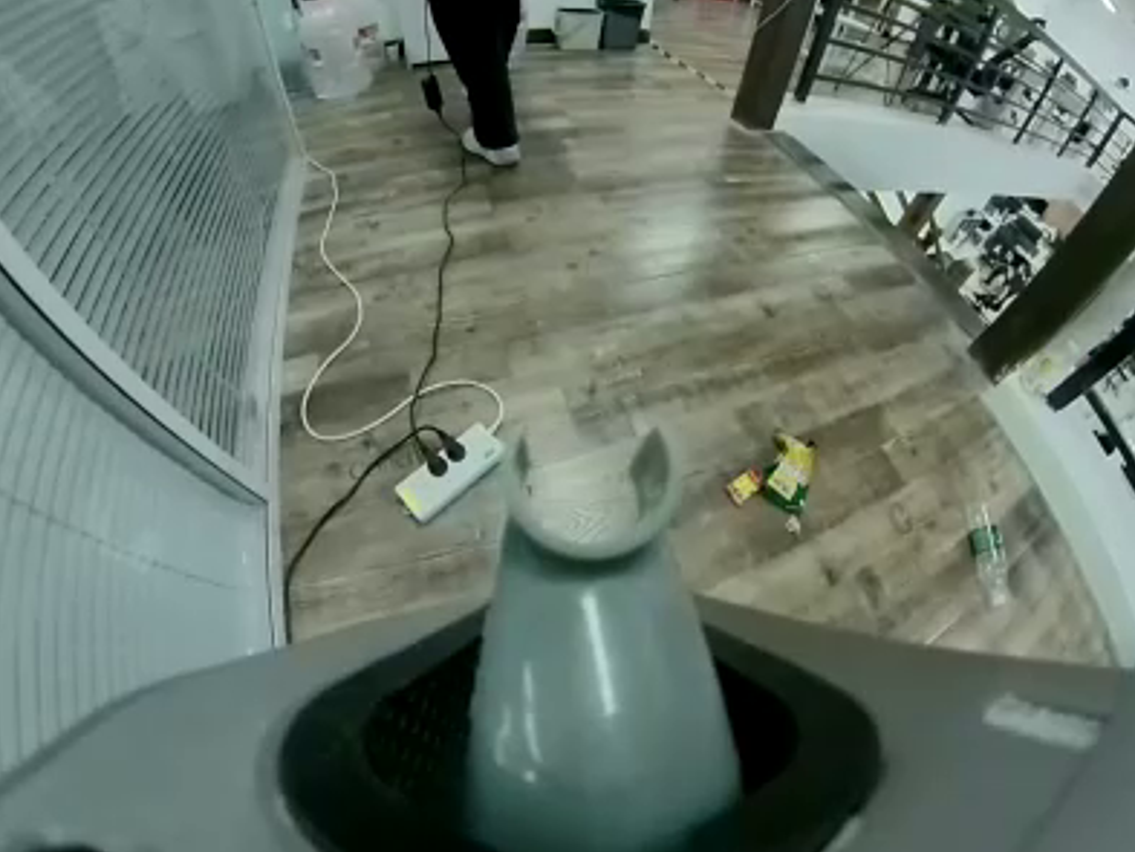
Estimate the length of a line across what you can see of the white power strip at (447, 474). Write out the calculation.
Physical size ≈ 19.7 cm
Endpoints: (409, 506), (494, 438)
Apparent size = √((494 − 409)² + (506 − 438)²) = 109 px
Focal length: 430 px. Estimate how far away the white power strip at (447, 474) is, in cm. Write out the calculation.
Depth = focal length × physical size ÷ apparent size = 430 × 19.7 ÷ 109 = 77.7 cm
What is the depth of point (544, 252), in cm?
114.4
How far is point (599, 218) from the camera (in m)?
1.242
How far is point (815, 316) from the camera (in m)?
1.064
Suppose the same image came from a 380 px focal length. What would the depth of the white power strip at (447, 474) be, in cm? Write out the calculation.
Depth = focal length × physical size ÷ apparent size = 380 × 19.7 ÷ 109 = 68.7 cm
